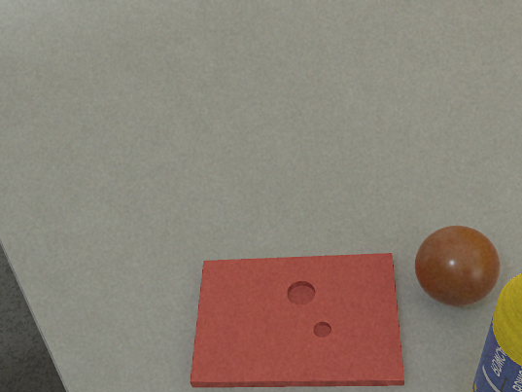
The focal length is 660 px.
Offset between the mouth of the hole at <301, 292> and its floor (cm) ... 0.7
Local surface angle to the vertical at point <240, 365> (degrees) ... 90
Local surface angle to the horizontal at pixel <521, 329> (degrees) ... 68
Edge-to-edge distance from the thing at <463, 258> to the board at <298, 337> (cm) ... 1.7
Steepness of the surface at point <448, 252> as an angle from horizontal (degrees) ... 22
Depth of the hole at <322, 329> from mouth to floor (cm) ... 0.5
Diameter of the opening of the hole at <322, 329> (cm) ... 1.3
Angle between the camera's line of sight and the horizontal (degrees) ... 49
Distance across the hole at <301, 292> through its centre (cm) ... 2.1
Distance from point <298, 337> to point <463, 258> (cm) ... 12.4
